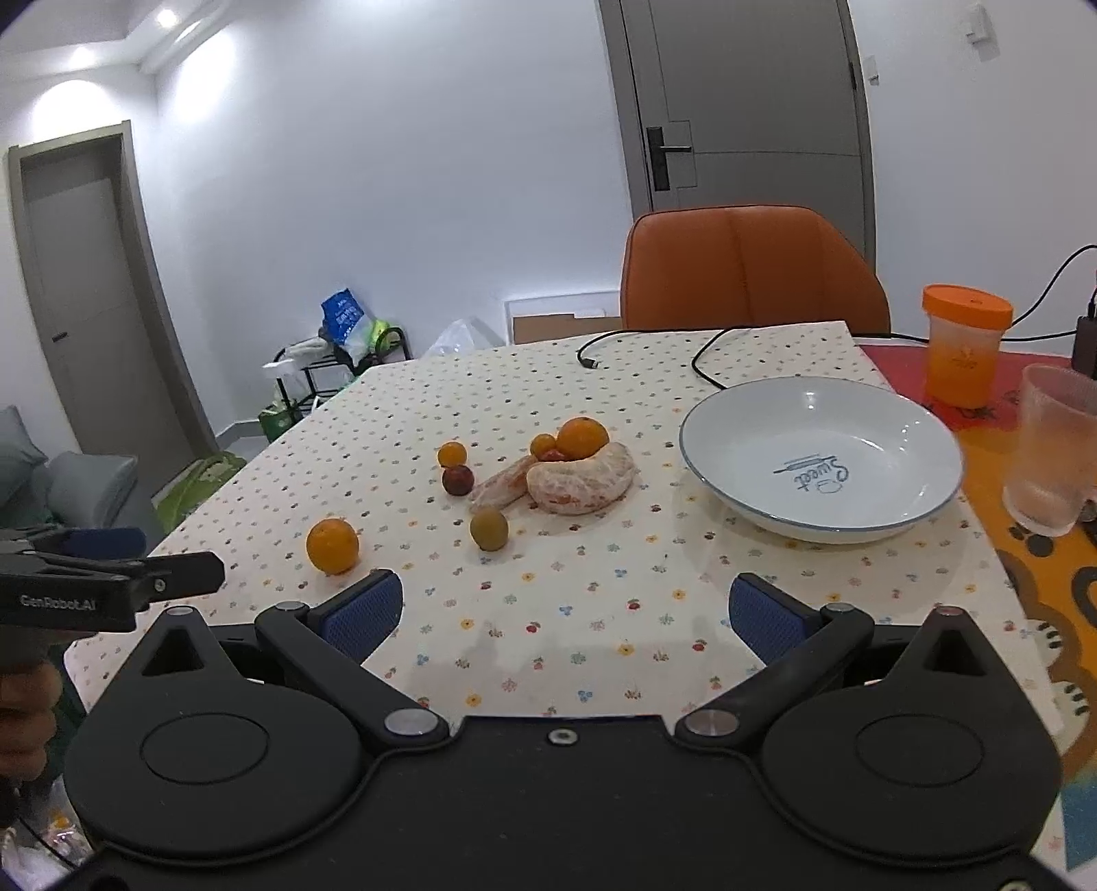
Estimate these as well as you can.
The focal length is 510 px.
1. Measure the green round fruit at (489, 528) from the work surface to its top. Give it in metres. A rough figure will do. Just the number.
0.02
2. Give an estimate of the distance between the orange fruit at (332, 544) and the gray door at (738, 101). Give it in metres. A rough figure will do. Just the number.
1.79
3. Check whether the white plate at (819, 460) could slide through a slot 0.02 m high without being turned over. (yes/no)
no
